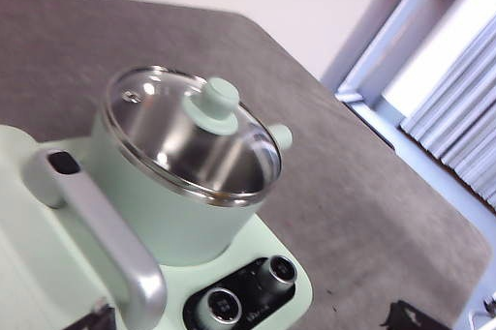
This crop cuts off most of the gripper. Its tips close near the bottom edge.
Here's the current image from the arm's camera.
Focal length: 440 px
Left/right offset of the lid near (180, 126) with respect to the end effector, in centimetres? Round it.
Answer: 6 centimetres to the left, more or less.
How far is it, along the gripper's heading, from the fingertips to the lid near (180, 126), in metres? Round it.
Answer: Close to 0.23 metres.
